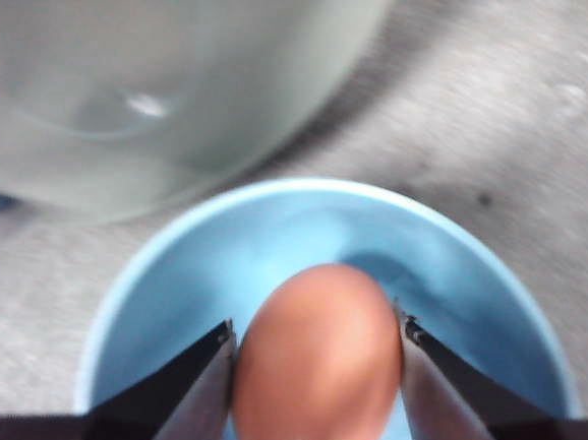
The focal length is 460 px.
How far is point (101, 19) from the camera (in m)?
0.173
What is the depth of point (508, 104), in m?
0.162
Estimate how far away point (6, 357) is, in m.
0.182
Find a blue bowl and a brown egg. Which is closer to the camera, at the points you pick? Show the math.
Blue bowl: at (209, 269), depth: about 13.2 cm
Brown egg: at (319, 366), depth: about 10.4 cm
Compare the depths: 10.4 < 13.2
Closer: brown egg
